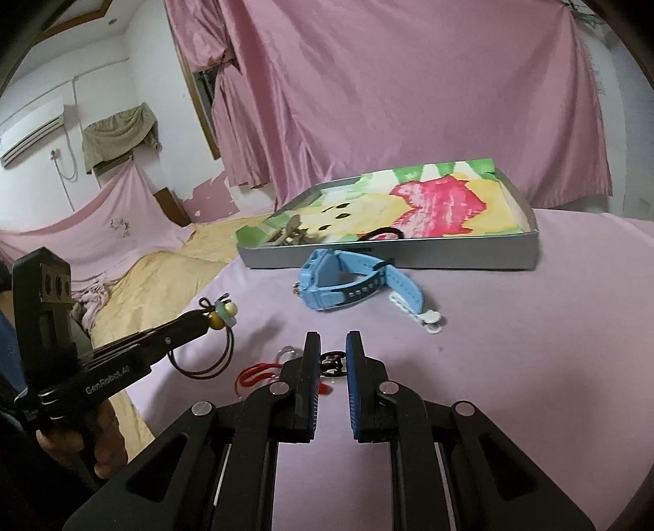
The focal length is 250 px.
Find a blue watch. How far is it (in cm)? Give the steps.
Location: (321, 290)
Edges: (299, 278), (414, 283)
Apparent size = √((414 − 299)² + (283 − 278)²) = 115 px
Actual size ≈ 9.1 cm
Distance = focal length × actual size / apparent size = 250 × 9.1 / 115 = 19.8 cm
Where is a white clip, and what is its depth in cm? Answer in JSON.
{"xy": [428, 320], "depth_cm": 16.3}
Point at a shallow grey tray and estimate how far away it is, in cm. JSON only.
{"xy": [498, 251], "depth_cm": 17.2}
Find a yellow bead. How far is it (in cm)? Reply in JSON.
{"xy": [216, 323], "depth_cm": 18.3}
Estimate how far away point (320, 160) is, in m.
0.981
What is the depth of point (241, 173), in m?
1.528
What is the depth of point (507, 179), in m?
0.259
